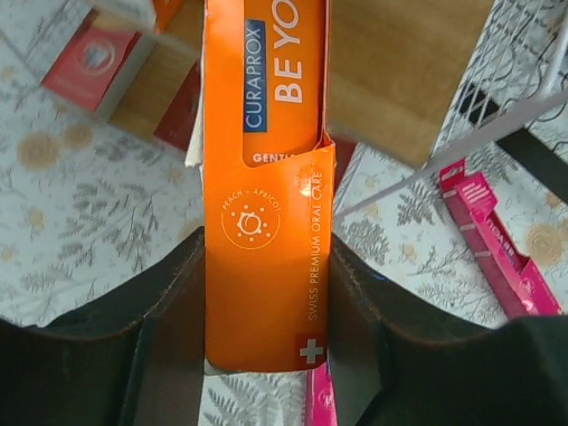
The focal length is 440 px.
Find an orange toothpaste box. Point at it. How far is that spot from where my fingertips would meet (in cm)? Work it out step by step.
Where the fingertips would meet: pixel (266, 238), depth: about 14.9 cm
Orange toothpaste box: pixel (268, 152), depth: about 12.4 cm
Forward = object depth - fingertip depth = 12.4 - 14.9 = -2.5 cm
Right of the fingertips: about 0.1 cm
Down from the fingertips: about -2.7 cm
Straight-line distance = sqrt(forward^2 + right^2 + down^2) = sqrt((-2.5)^2 + 0.1^2 + (-2.7)^2) = 3.7 cm
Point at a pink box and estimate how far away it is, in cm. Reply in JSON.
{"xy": [514, 276], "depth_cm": 41.6}
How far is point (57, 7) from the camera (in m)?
0.464
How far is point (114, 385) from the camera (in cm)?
5.5
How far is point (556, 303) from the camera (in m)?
0.418
